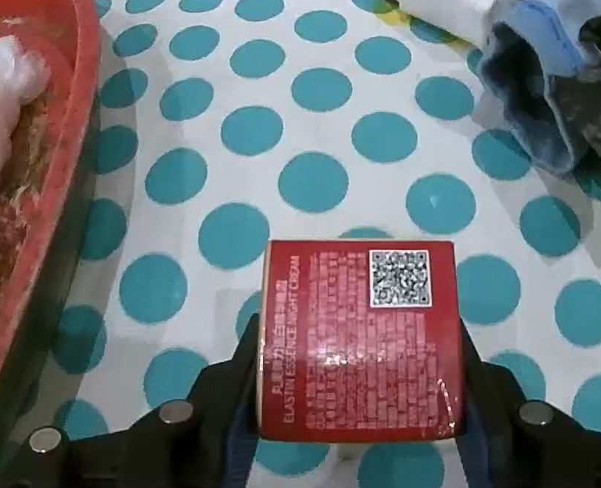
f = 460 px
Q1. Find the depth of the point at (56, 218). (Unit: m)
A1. Approximately 0.115 m.

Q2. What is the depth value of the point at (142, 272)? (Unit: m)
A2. 0.149 m.

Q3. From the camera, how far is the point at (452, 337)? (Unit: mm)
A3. Around 89 mm.

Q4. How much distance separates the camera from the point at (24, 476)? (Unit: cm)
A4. 6.1 cm or so.

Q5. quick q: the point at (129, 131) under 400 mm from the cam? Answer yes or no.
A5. yes

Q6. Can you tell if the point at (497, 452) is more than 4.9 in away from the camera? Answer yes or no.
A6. no

